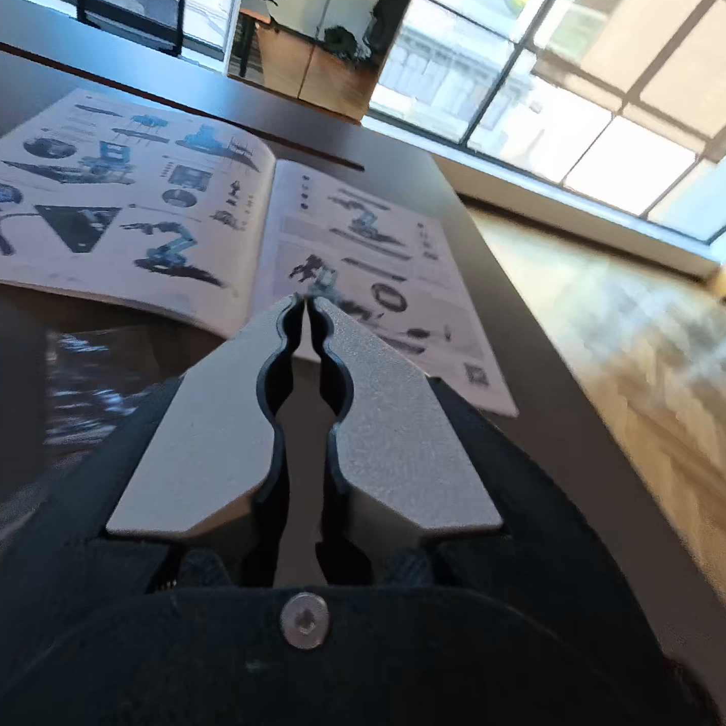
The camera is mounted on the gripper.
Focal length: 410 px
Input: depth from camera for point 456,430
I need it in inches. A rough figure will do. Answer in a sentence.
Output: Point 456,430 is at a depth of 3 inches.
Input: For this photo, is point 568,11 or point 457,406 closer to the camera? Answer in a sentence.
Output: Out of point 568,11 and point 457,406, closest to the camera is point 457,406.
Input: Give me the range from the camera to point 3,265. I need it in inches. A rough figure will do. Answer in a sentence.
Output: The photo places point 3,265 at a depth of 8 inches.
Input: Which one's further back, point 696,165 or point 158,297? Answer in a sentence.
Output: Between point 696,165 and point 158,297, the more distant from the lens is point 696,165.
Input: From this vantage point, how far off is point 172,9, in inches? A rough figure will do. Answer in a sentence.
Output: From where the picture was taken, point 172,9 is about 68 inches away.
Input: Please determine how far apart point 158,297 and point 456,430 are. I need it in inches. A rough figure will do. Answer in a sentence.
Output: Measured in 3D, the distance from point 158,297 to point 456,430 is 8 inches.
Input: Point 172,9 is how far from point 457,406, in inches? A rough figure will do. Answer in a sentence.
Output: distance from point 457,406 to point 172,9 is roughly 100 inches
